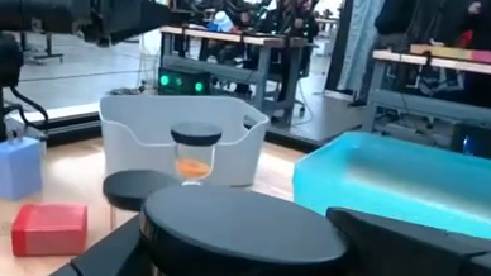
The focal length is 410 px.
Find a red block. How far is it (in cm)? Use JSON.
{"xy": [48, 231], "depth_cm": 33.0}
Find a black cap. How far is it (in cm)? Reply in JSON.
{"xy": [248, 248], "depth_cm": 7.6}
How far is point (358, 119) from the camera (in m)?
4.32
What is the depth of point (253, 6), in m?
3.68
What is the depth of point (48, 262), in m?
0.33
